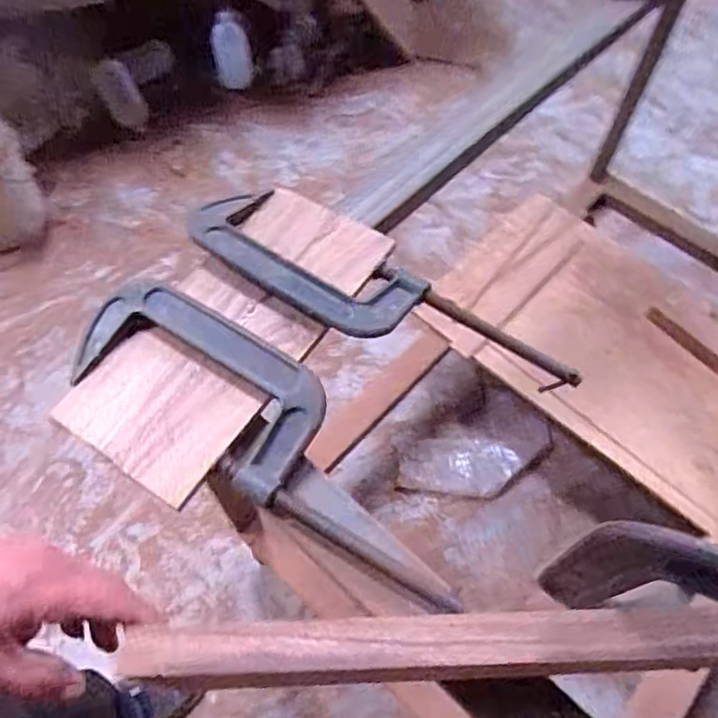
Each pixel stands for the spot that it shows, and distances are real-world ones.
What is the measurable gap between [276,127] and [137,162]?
0.401 m

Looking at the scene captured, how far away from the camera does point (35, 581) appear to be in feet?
1.069

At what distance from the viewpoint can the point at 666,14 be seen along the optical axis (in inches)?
41.80

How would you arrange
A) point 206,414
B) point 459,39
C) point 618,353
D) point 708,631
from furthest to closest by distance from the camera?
point 459,39 → point 618,353 → point 206,414 → point 708,631

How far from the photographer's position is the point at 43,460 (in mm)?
1252

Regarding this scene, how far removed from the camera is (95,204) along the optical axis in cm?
157.0

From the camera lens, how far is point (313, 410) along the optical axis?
509mm

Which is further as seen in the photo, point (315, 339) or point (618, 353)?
point (618, 353)

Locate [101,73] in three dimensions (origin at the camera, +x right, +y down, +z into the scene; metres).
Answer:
(-0.706, -0.784, 1.660)

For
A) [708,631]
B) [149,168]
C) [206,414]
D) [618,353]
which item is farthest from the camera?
[149,168]

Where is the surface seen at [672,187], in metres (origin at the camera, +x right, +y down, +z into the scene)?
(0.871, -0.475, 1.679)

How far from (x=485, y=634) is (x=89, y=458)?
1108 mm

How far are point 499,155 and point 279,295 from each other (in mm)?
1345

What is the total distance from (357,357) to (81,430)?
0.928 meters

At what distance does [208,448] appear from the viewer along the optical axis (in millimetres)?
498

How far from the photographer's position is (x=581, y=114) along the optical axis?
198.6 centimetres

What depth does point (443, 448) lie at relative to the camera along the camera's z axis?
4.166 feet

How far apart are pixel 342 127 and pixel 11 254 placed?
0.953 m

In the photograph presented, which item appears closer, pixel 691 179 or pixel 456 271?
pixel 456 271

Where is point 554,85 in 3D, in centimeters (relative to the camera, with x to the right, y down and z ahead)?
(25.5, -35.6, 78.7)

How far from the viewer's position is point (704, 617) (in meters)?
0.325

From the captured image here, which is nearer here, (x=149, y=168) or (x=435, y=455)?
(x=435, y=455)

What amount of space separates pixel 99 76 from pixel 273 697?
1.604 meters
